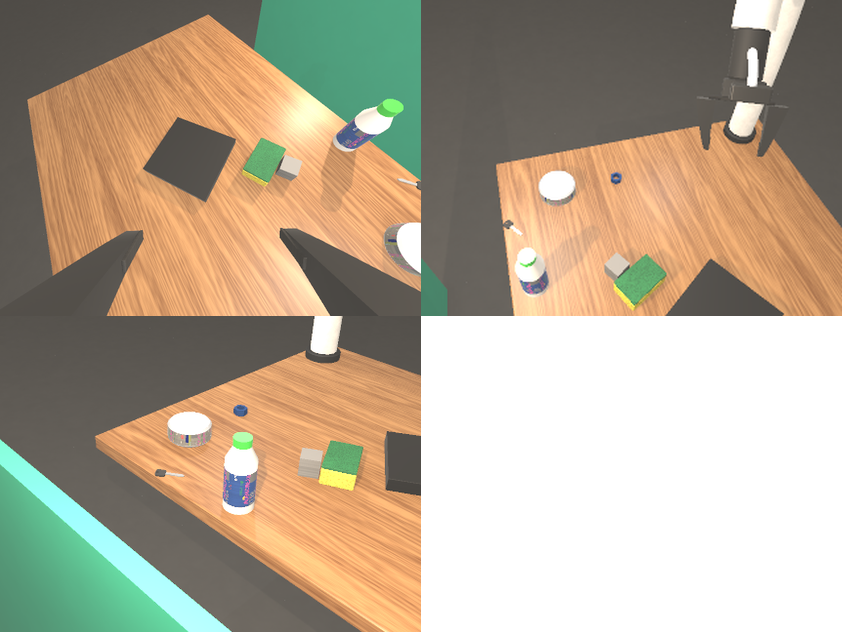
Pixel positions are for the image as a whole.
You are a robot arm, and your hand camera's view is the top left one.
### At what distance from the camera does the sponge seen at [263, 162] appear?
approx. 377 mm

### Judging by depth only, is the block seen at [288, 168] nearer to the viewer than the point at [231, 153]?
yes

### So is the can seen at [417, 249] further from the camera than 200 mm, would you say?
yes

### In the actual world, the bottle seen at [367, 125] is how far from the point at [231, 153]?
approx. 267 mm

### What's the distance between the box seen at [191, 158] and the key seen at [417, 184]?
approx. 477 mm

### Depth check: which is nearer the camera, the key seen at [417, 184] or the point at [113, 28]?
the key seen at [417, 184]

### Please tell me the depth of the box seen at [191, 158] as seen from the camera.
approx. 406 mm

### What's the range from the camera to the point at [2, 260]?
approx. 953 mm

